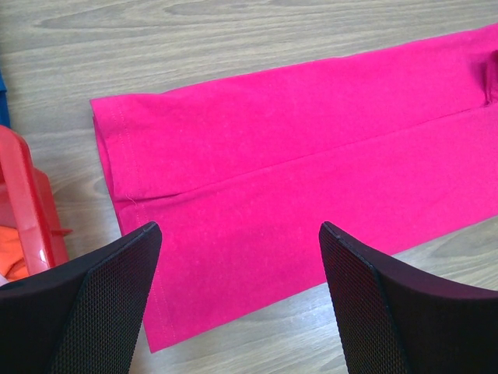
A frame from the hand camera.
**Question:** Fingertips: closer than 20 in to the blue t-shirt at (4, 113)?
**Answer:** Yes.

